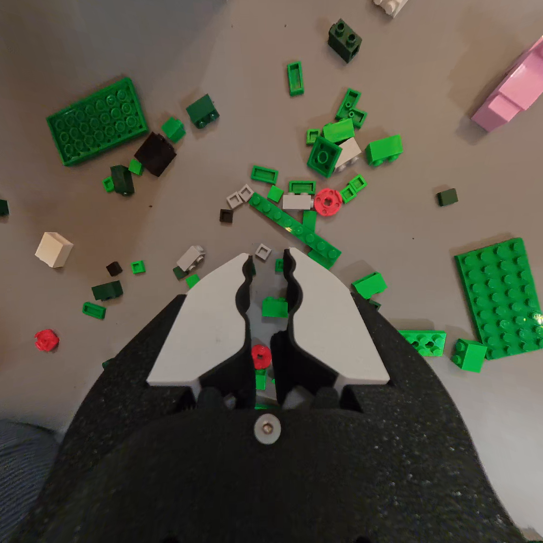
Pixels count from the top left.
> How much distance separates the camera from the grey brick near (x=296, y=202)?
around 0.134m
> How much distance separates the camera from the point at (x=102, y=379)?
around 0.063m
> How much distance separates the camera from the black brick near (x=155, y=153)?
around 0.142m
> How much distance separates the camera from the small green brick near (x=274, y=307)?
around 0.143m
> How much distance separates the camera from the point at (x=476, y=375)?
around 0.138m
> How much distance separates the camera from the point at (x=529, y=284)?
around 0.125m
